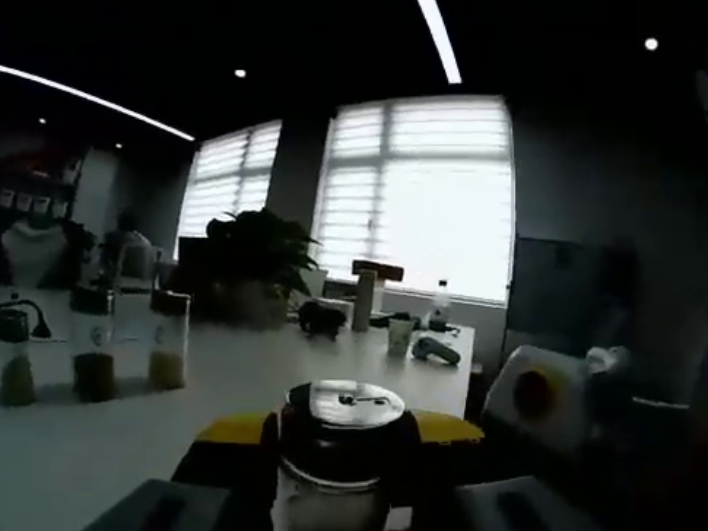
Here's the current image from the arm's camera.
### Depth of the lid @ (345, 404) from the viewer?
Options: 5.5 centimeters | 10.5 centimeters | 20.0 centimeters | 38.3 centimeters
10.5 centimeters

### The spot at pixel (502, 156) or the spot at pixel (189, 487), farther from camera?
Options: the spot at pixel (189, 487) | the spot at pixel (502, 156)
the spot at pixel (502, 156)

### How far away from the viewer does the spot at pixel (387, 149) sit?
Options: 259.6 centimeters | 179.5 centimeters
259.6 centimeters

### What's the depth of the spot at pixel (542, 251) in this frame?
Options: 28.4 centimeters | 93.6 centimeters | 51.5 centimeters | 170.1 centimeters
170.1 centimeters

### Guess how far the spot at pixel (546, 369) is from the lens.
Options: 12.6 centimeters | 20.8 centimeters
12.6 centimeters

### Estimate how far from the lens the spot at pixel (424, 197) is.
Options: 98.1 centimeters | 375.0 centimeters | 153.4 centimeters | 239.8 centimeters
239.8 centimeters

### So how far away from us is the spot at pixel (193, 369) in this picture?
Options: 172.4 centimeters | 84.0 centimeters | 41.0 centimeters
41.0 centimeters

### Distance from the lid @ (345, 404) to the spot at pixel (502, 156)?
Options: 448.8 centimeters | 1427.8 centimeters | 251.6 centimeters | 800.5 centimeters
251.6 centimeters

